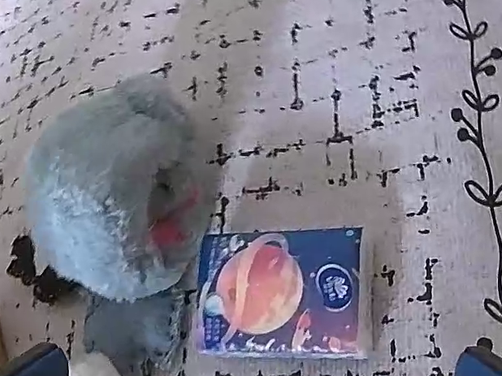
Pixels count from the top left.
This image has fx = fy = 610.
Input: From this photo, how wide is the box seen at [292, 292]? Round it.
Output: roughly 5 centimetres
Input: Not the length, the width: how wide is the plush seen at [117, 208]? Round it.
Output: 8 centimetres or so.
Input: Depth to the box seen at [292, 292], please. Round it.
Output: That's 23 centimetres.
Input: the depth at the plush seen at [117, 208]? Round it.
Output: That's 24 centimetres.
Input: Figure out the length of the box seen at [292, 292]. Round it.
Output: Maybe 7 centimetres.
